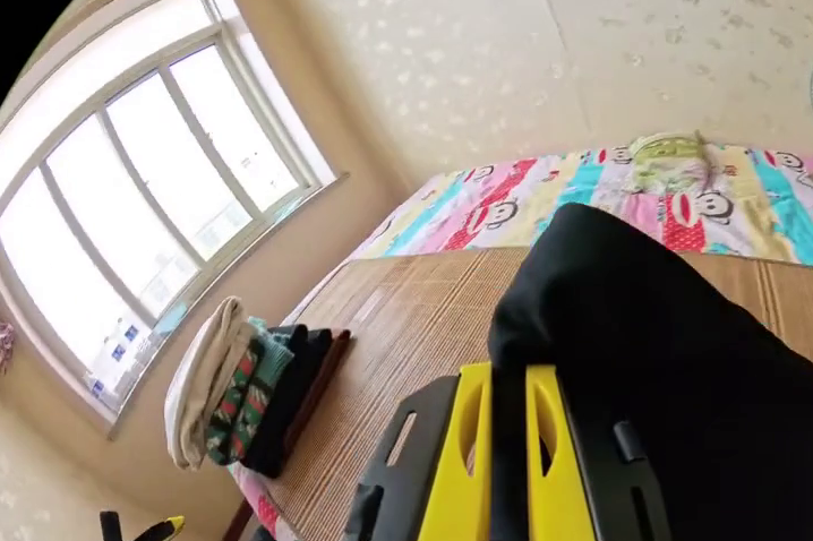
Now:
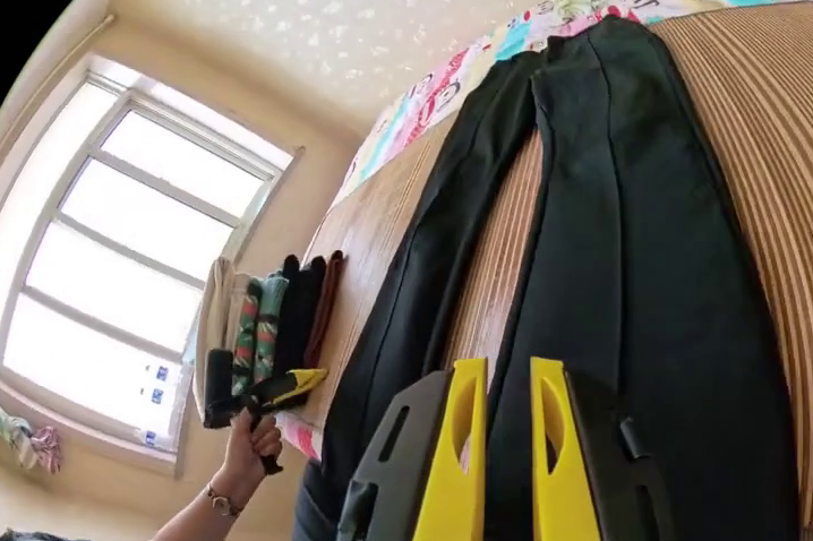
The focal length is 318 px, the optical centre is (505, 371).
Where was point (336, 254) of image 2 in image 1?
[345, 333]
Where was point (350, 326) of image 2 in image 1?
[344, 434]
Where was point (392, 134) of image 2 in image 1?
[436, 216]
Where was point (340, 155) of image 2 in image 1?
[379, 201]
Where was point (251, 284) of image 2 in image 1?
[256, 340]
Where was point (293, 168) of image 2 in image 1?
[332, 189]
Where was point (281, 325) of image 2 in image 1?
[274, 397]
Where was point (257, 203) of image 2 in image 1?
[284, 206]
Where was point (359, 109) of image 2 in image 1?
[415, 164]
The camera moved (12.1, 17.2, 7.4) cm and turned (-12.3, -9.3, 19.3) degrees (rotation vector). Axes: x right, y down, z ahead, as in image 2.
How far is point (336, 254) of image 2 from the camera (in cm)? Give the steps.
Same point in image 1: (345, 333)
Lens distortion: too large to triangulate
Depth by eye ≈ 77.6 cm
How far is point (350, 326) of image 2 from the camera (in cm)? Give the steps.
Same point in image 1: (344, 434)
Lens distortion: too large to triangulate
Depth by eye ≈ 59.7 cm
